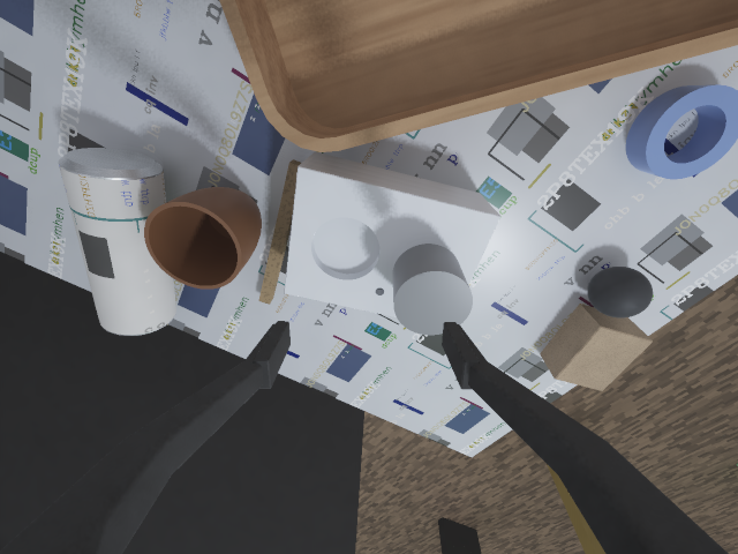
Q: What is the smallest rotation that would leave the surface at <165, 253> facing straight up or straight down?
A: 90°
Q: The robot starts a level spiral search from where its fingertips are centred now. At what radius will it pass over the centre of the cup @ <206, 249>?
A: 0.110 m
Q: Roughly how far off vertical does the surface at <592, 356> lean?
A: 90°
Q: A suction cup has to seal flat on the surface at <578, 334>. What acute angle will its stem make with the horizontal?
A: 0°
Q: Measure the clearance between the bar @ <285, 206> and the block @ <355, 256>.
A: 0.005 m
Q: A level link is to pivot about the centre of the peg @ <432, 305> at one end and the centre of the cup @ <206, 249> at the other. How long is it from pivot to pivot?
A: 0.146 m
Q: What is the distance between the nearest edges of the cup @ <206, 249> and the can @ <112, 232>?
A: 0.014 m
